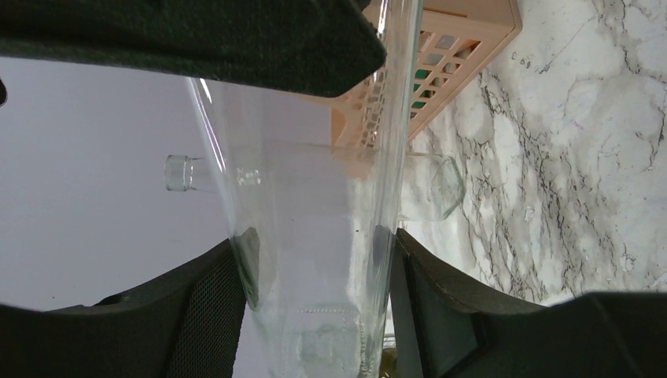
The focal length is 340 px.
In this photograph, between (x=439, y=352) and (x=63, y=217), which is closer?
(x=439, y=352)

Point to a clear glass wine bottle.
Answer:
(315, 299)

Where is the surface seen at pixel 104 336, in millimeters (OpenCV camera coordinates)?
(-34, 21, 49)

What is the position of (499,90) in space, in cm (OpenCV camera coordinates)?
(13.1, -8.2, 27.1)

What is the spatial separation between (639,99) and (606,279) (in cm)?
9.5

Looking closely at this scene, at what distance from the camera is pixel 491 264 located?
270 mm

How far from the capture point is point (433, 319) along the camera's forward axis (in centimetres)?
7.5

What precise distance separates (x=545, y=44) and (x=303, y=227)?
0.733 feet

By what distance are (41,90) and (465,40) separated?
0.703 metres

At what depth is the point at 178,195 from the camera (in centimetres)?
62.1

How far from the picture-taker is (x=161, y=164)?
0.624m

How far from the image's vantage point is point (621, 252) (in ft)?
0.573

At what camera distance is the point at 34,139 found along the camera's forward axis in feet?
1.877

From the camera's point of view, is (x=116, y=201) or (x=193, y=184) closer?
(x=193, y=184)

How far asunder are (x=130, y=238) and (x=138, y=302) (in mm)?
607

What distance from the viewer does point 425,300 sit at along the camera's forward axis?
8.3 cm

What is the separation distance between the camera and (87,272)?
0.559 m

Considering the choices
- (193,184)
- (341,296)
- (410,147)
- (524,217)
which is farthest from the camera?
(410,147)
